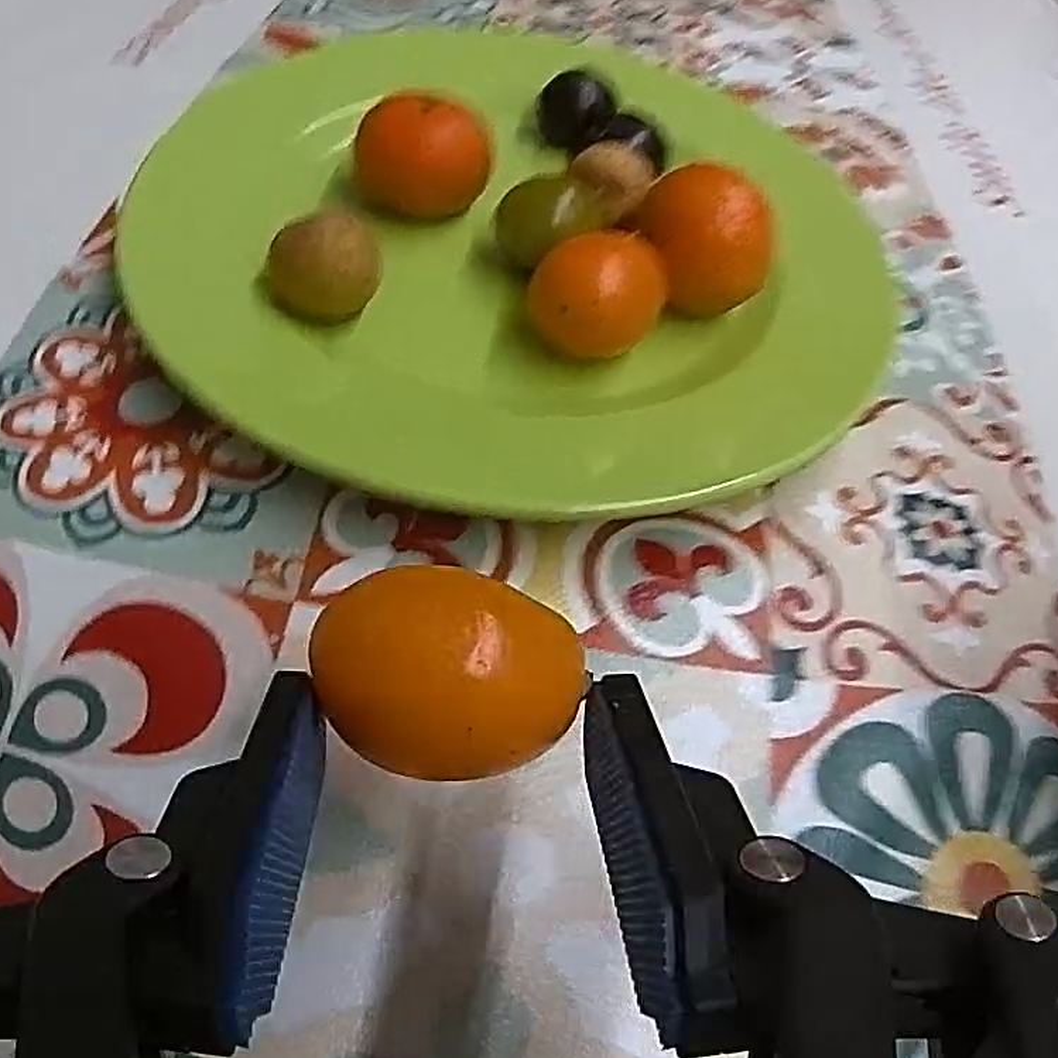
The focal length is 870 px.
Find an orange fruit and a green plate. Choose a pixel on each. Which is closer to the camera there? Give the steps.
Orange fruit: pixel (444, 674), depth ≈ 10.7 cm
Green plate: pixel (435, 400), depth ≈ 19.4 cm
Comparison: 10.7 < 19.4
Answer: orange fruit
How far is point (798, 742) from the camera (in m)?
0.159
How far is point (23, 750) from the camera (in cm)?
14.7
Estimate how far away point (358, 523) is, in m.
0.185
